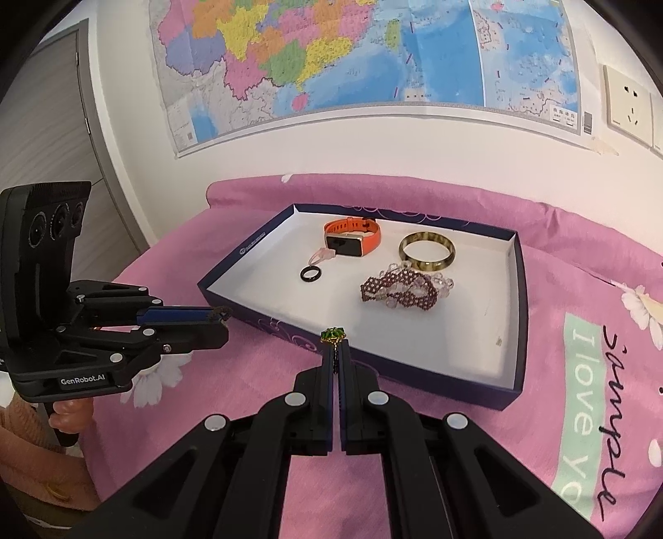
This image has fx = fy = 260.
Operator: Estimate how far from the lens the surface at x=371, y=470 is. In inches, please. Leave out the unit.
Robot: 4.8
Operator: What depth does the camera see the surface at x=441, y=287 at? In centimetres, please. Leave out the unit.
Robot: 21.6
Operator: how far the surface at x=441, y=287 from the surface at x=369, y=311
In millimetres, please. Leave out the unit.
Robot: 71
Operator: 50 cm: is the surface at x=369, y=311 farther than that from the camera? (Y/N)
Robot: N
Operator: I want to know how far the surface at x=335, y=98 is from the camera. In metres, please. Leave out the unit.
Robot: 0.303
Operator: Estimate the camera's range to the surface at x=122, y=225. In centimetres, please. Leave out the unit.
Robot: 102.0
